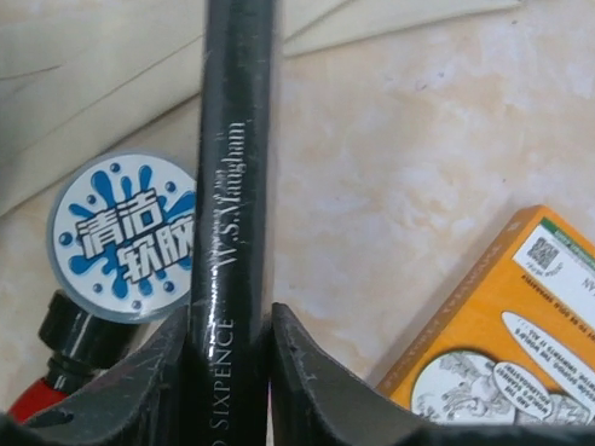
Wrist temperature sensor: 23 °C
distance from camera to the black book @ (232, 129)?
11.9 cm.

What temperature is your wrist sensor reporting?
23 °C

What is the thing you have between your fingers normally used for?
It's a book, so it's normally used for reading.

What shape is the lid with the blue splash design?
Round, like a disc.

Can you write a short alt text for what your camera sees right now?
A gripper holds a dark book by its spine above a pale surface with a round-lidded container and an orange box on it.

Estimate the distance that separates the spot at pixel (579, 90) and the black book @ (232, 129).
26.1 cm.

